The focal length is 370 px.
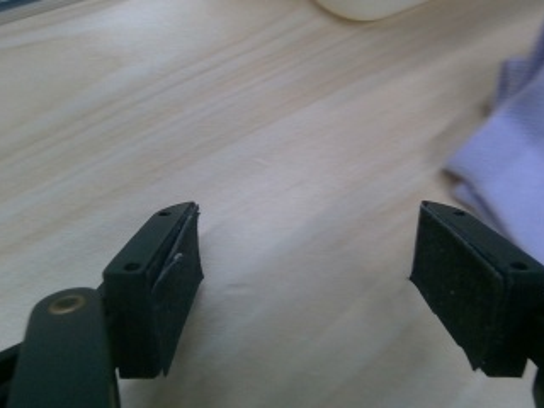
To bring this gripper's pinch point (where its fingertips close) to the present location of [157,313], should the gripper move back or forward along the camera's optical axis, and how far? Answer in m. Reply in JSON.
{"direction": "back", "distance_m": 0.047}

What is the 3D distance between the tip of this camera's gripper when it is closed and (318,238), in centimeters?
1.1

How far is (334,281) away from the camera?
0.385 ft

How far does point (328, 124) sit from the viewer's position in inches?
5.52

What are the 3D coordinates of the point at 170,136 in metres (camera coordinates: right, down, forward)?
(-0.035, -0.023, 0.128)

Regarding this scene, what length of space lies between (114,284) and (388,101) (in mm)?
126

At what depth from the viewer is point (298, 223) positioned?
0.12 meters

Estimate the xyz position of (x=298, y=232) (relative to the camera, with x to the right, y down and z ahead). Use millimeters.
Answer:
(9, 9, 122)

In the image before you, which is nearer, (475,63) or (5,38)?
(5,38)

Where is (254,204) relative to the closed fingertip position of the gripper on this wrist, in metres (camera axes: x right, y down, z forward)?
(-0.016, -0.007, 0.010)

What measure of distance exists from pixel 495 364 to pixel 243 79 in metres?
0.12

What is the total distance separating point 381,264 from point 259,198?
0.151 feet

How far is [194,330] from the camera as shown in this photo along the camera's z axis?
10.6 centimetres

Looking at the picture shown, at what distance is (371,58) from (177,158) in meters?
0.09

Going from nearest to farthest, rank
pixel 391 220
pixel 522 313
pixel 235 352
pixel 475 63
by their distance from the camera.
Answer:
pixel 522 313 → pixel 235 352 → pixel 391 220 → pixel 475 63

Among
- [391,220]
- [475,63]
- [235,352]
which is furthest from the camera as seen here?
[475,63]

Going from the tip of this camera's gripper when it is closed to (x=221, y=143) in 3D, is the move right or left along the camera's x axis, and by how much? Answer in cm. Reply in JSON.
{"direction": "left", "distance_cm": 2.7}

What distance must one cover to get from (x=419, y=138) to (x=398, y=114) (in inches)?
0.50

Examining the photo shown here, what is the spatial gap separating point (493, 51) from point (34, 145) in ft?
0.64

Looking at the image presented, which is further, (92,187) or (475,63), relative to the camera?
(475,63)

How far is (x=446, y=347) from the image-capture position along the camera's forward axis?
11.5cm

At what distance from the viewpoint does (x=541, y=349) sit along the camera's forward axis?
6.5 centimetres

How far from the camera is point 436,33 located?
169 mm

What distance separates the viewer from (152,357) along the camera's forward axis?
6.7 cm

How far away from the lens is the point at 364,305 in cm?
11.5

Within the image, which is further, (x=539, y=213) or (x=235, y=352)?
(x=539, y=213)

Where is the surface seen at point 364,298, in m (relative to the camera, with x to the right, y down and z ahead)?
(0.029, 0.030, 0.116)
